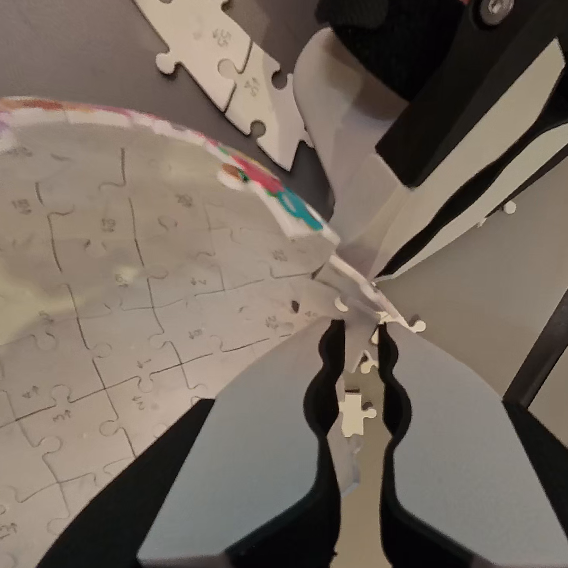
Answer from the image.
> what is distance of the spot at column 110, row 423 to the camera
Roughly 159 mm.
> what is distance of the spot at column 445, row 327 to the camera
Roughly 205 mm.
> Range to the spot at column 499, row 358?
Roughly 215 mm.
